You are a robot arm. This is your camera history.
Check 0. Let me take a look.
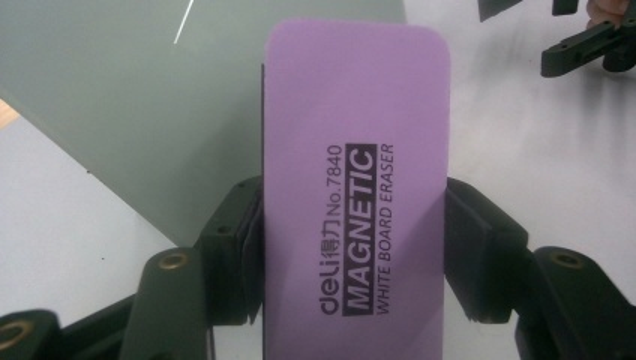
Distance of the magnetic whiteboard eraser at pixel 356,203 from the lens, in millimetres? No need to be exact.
77
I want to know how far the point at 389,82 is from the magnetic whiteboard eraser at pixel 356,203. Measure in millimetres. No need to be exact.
30
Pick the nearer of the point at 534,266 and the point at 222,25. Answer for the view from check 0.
point at 534,266
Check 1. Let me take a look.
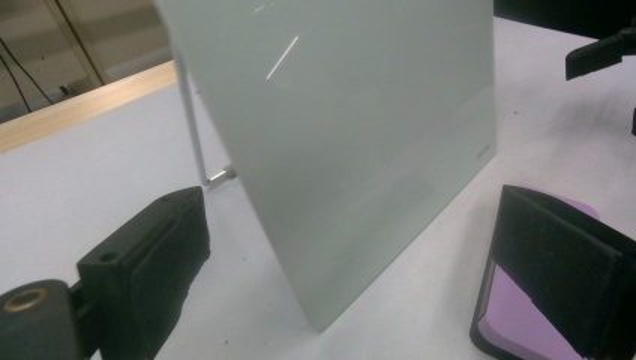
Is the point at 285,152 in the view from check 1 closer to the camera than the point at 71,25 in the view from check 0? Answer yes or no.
no
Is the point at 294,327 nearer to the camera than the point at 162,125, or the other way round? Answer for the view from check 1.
point at 294,327
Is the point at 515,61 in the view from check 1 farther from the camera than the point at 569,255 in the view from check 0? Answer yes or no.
yes
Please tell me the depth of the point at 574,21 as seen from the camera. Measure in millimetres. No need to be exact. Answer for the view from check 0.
360
